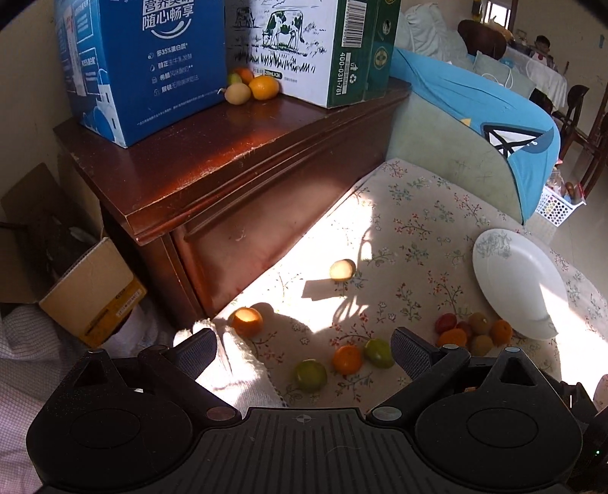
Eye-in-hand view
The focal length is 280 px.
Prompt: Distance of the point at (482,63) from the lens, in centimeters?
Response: around 122.7 centimeters

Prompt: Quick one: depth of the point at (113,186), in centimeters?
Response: around 17.1 centimeters

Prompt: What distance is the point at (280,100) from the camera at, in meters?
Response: around 0.279 meters

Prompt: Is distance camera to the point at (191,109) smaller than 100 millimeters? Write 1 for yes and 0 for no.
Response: 0

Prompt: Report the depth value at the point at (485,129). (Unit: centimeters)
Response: around 37.7 centimeters

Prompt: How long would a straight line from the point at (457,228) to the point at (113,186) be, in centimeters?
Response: around 46.0 centimeters

